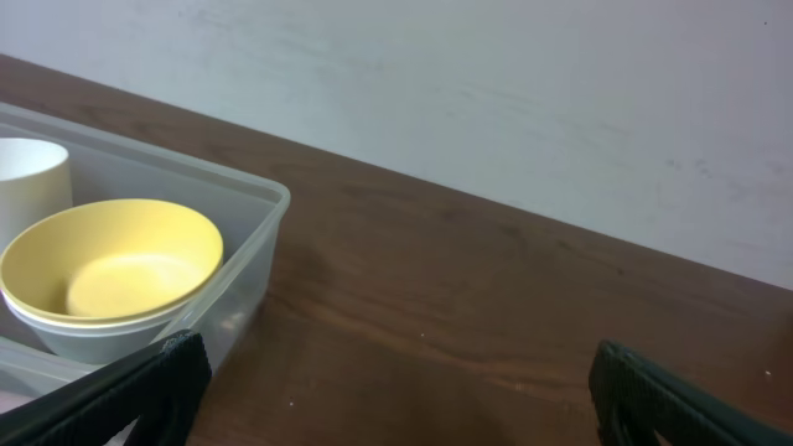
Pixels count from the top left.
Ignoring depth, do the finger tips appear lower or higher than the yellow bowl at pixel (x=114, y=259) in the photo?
lower
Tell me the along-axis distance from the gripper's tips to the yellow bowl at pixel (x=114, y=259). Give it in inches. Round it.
7 inches
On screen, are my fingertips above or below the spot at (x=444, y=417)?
above
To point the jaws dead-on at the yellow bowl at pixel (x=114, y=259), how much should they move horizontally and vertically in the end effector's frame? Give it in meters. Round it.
left 0.20 meters / down 0.07 meters
